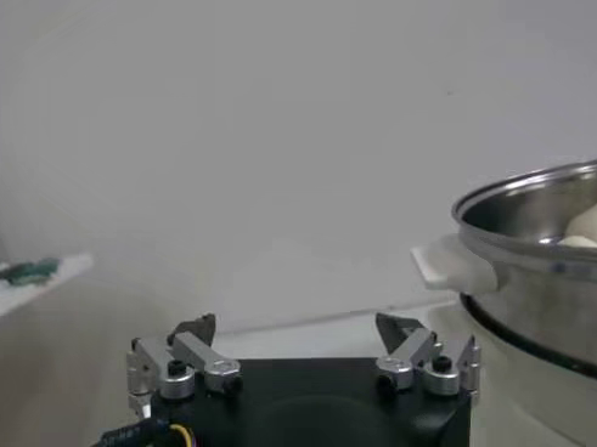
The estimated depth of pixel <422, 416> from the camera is 0.136 metres.
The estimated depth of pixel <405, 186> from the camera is 0.634 metres.
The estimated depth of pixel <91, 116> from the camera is 0.624 metres.
